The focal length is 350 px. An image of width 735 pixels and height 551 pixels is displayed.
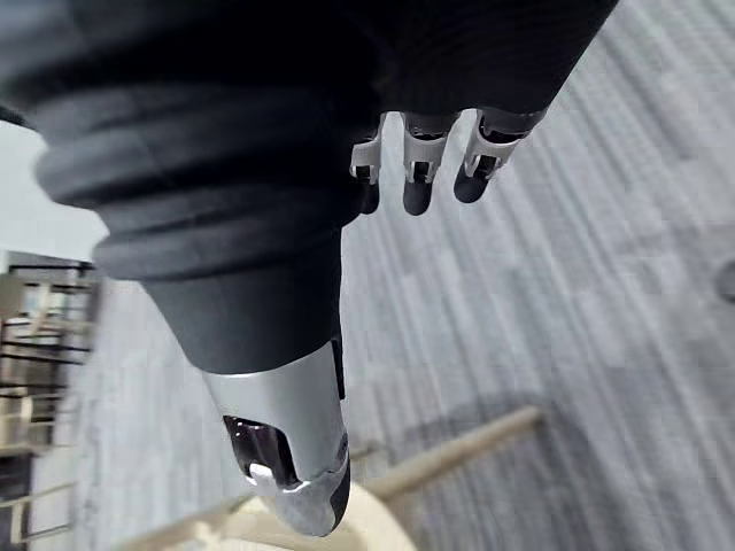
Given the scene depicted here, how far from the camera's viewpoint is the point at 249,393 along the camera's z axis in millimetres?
68

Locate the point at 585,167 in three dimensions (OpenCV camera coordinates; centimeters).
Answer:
(40.6, -21.5, 62.5)

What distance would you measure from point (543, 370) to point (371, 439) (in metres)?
0.477

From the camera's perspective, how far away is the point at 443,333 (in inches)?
31.50

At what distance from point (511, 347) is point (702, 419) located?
27.9 centimetres

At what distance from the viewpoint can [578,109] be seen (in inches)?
25.39

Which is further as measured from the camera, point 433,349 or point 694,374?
point 433,349

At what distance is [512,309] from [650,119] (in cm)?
37.8

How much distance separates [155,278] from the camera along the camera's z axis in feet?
0.191

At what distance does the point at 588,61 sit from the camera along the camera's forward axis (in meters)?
0.641

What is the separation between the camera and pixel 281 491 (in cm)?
8.1

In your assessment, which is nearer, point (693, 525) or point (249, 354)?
point (249, 354)

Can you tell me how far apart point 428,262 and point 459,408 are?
1.122 ft

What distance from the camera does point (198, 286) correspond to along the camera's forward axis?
2.29 inches

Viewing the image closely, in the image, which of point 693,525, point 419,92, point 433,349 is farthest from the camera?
point 433,349

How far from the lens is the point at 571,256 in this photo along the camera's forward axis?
0.624m

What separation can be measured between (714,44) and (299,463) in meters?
0.812

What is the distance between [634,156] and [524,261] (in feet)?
0.775

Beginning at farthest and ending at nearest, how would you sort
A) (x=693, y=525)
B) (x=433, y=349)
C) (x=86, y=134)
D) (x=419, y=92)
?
(x=433, y=349) → (x=693, y=525) → (x=419, y=92) → (x=86, y=134)

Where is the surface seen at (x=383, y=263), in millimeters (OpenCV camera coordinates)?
(70, -67, 966)

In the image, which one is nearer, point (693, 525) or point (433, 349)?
point (693, 525)

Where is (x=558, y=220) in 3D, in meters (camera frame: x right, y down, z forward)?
(0.372, -0.123, 0.647)

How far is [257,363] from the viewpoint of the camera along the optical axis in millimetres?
65
